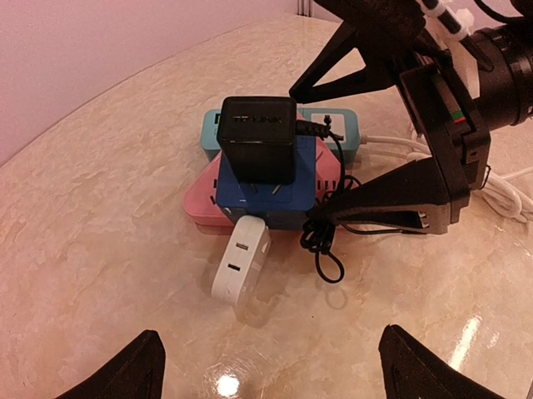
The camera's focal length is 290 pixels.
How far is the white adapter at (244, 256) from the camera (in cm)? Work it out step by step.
Actual span ≈ 5.2 cm
Edge pixels: (226, 302), (260, 219)
Span in pixels = sqrt((260 - 226)^2 + (302 - 219)^2) = 90 px
Distance = focal length * actual span / span in pixels = 290 * 5.2 / 90 = 16.8 cm
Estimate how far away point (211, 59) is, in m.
0.50
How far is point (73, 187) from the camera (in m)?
0.30
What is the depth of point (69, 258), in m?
0.24
